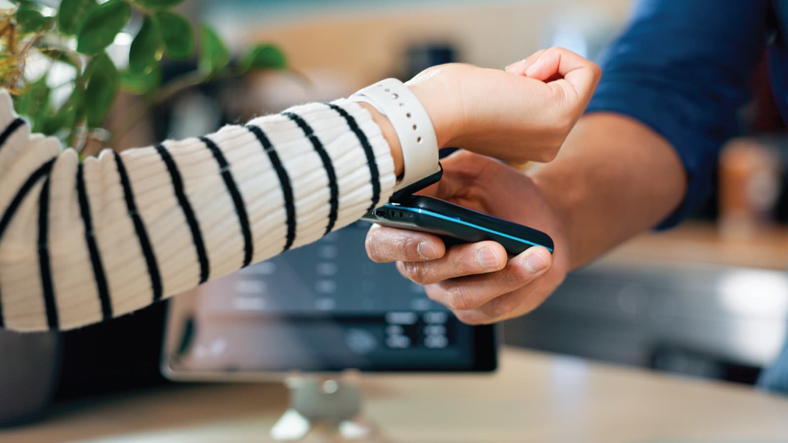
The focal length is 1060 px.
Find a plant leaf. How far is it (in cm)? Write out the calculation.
Position in the image: (100, 89)
Endpoints: (94, 127), (106, 53)
Span in pixels = sqrt((106 - 94)^2 + (127 - 53)^2) = 75 px
Physical span: about 5.0 cm
Depth = focal length * physical span / span in pixels = 1060 * 5.0 / 75 = 70.7 cm
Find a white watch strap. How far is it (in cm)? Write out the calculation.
Position in the image: (405, 127)
Endpoints: (382, 80), (429, 174)
Span in pixels = sqrt((429 - 382)^2 + (174 - 80)^2) = 105 px
Physical span: about 5.5 cm
Depth = focal length * physical span / span in pixels = 1060 * 5.5 / 105 = 55.5 cm
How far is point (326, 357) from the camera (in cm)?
83.1
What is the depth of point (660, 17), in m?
0.86
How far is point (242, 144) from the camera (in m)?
0.54
